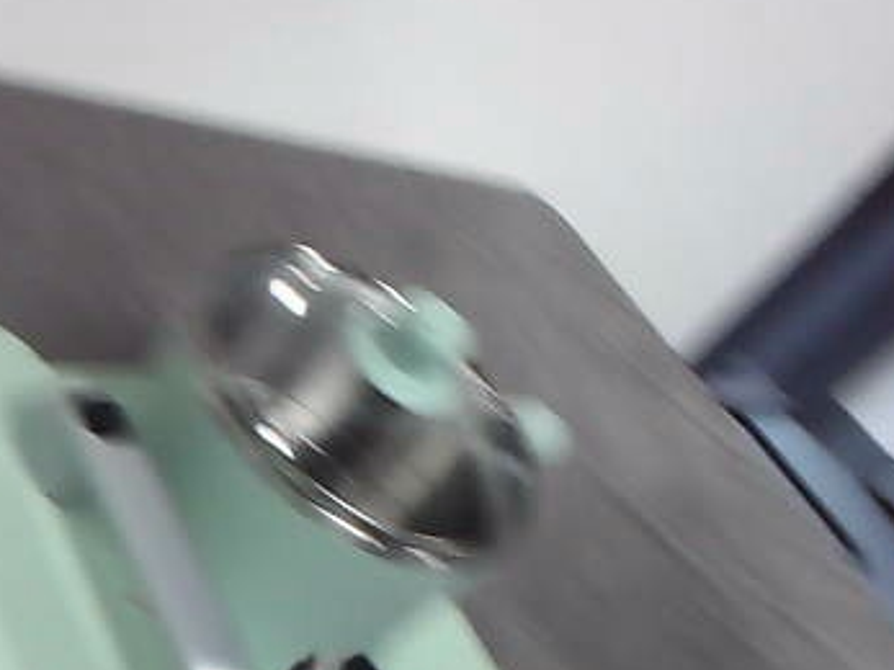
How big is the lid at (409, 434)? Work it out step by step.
True size ~ 15.4 cm
Edges: (225, 273), (517, 529)
Size in pixels = sqrt((517 - 225)**2 + (529 - 273)**2) = 388 px
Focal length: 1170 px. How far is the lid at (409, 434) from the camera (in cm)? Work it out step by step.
Distance from the camera = focal length * true size / size in pixels = 1170 * 15.4 / 388 = 46.4 cm
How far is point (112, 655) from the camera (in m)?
0.372
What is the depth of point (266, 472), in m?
0.389
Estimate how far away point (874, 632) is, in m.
0.900
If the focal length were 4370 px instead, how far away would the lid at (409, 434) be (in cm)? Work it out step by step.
Distance from the camera = focal length * true size / size in pixels = 4370 * 15.4 / 388 = 173.4 cm
